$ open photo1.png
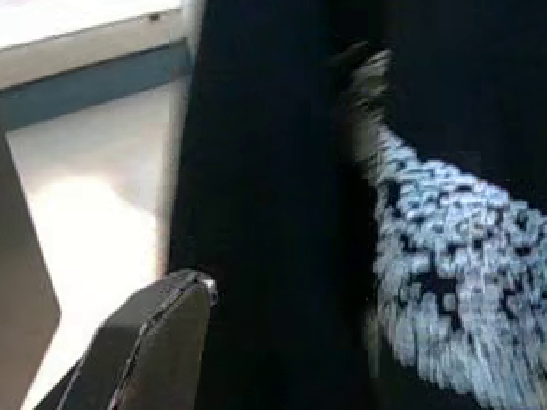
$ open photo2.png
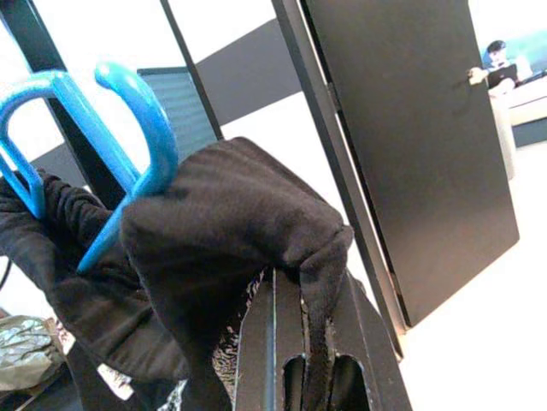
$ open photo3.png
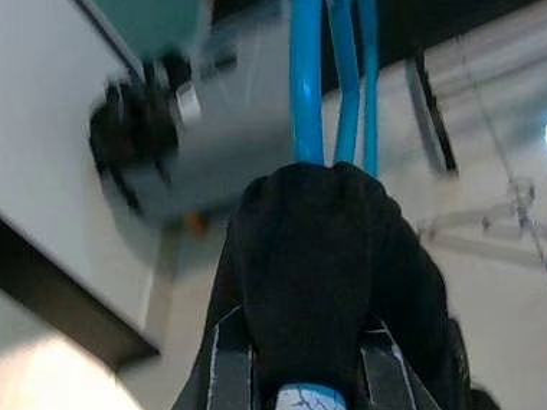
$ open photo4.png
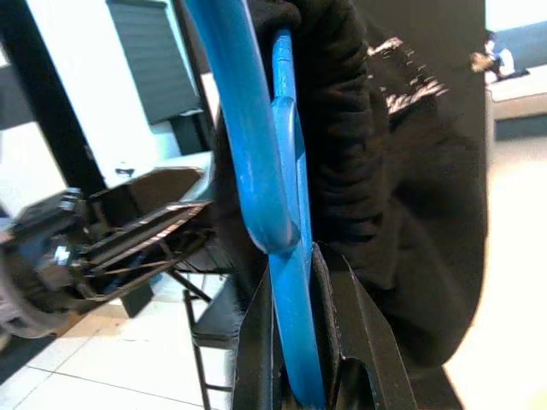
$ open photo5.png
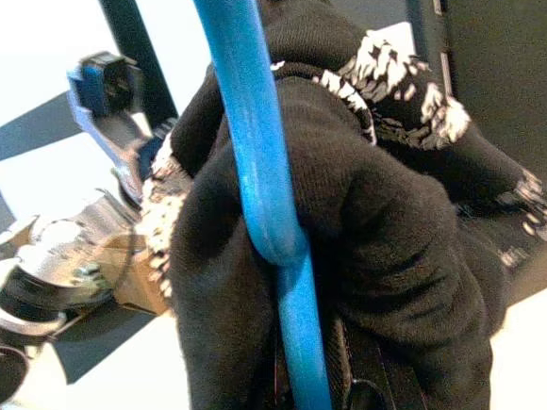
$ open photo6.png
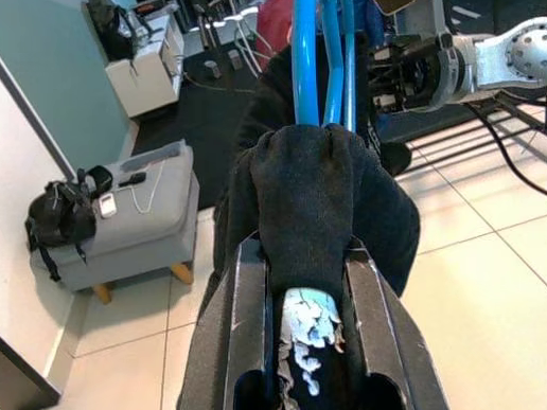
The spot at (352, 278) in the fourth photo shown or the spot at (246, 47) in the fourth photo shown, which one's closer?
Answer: the spot at (246, 47) in the fourth photo shown
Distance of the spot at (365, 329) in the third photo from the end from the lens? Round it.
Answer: about 7 cm
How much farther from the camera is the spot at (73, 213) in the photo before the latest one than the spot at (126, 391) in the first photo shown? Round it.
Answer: 27 cm
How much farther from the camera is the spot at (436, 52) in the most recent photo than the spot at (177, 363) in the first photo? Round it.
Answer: 28 cm
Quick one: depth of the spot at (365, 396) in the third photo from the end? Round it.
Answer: about 6 cm
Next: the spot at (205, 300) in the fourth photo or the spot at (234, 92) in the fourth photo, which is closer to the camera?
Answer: the spot at (234, 92) in the fourth photo
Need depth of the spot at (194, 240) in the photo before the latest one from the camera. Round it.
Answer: about 7 cm
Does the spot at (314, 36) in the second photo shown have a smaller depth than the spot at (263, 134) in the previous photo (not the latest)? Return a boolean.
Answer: false
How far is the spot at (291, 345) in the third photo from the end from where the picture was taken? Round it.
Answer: about 6 cm
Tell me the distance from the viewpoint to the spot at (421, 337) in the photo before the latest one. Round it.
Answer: about 8 cm
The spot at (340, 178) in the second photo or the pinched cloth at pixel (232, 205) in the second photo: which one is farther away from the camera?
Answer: the spot at (340, 178) in the second photo
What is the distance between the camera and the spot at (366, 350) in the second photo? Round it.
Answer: about 7 cm
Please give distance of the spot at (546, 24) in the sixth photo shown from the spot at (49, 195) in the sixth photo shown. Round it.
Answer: about 125 cm
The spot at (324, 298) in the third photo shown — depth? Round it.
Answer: about 8 cm
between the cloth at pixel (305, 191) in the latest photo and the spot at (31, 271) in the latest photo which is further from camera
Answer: the spot at (31, 271) in the latest photo
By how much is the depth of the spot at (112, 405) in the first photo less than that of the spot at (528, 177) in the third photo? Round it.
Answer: 115 cm
